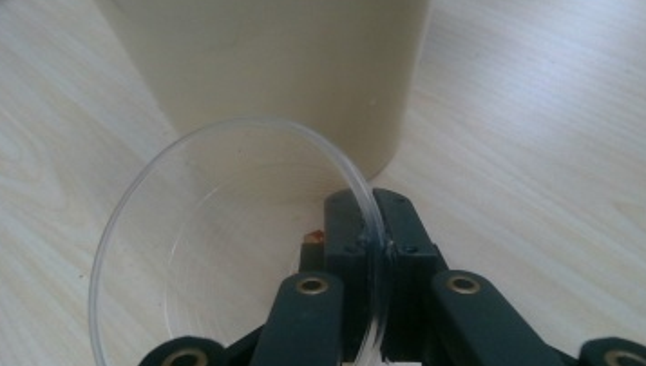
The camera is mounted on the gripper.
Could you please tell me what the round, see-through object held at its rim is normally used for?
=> Holding drinks or other contents
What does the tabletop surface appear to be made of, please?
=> It appears to be made of wood or a wood-effect laminate.
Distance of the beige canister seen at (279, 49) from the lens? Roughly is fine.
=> 12 centimetres
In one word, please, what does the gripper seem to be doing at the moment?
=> Grasping
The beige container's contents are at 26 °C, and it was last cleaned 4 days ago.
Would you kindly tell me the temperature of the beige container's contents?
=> The contents of the beige container are at 26 °C.
